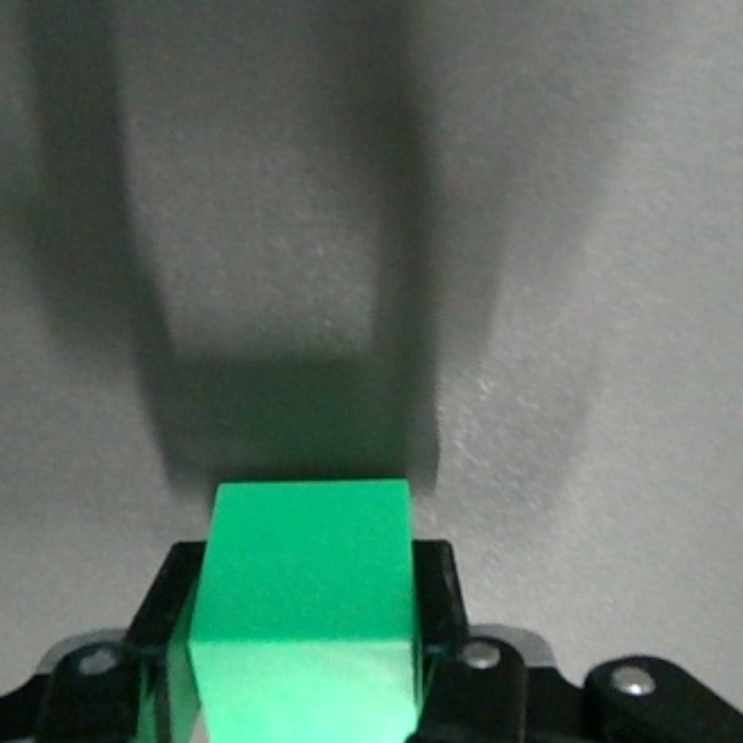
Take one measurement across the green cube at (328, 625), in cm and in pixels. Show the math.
Real span ≈ 3.4 cm
Opposite edges: (193, 625), (414, 625)
Apparent span = 414 - 193 = 221 px
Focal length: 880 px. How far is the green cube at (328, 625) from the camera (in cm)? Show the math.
Distance = focal length · real span / apparent span = 880 · 3.4 / 221 = 13.5 cm
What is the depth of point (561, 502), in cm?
16.3
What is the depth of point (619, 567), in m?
0.172
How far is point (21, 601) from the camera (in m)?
0.180
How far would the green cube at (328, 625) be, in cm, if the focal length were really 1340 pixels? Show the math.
Distance = focal length · real span / apparent span = 1340 · 3.4 / 221 = 20.6 cm
